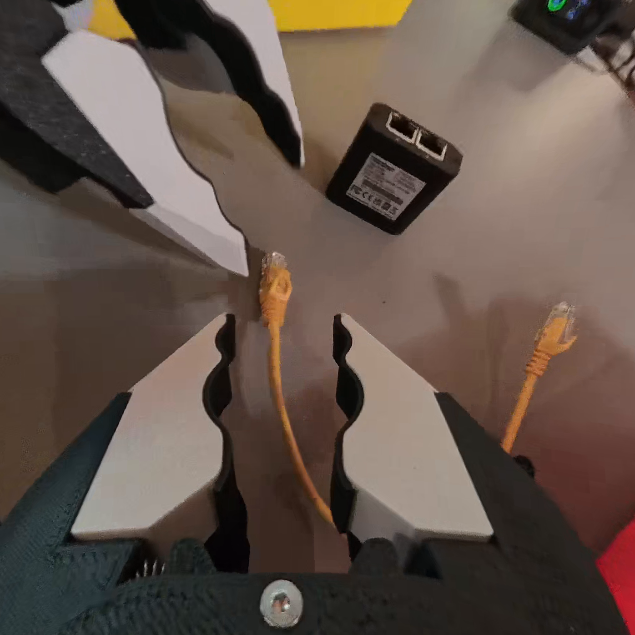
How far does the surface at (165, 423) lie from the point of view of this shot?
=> Somewhere near 8.0 cm.
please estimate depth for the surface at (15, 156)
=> About 9.9 cm from the camera.
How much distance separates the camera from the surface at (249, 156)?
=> 21.7 cm from the camera.
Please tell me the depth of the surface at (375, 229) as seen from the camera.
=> Estimated at 22.9 cm.
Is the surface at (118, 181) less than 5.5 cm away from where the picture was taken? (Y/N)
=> N
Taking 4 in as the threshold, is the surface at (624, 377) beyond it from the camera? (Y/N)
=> Y
